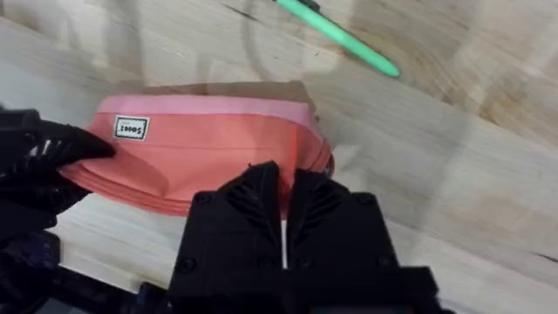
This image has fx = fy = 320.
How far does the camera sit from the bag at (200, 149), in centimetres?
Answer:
about 24.5 cm
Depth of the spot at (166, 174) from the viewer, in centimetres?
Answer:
about 25.1 cm
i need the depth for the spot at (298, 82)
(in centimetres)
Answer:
about 28.3 cm
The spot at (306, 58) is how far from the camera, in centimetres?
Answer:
about 27.1 cm
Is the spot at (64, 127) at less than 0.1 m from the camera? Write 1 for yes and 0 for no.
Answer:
0
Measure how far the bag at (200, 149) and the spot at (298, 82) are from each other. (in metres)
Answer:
about 0.104 m
